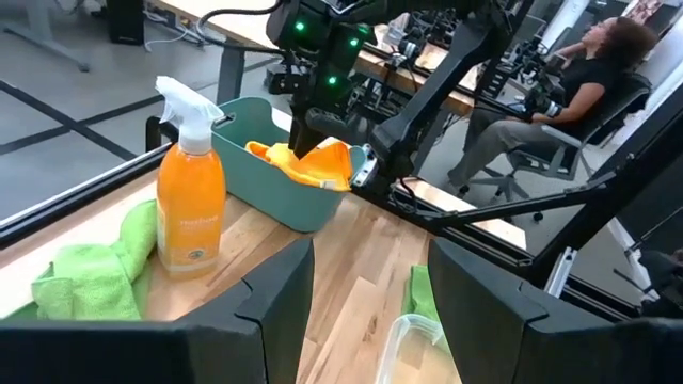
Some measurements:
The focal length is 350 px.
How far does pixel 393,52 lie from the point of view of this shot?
188.6cm
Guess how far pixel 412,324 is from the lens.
35.3cm
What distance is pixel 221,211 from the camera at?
43.2cm
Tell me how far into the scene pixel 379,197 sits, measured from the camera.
75.6cm
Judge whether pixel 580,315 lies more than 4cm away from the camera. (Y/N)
Y
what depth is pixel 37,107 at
196.9cm
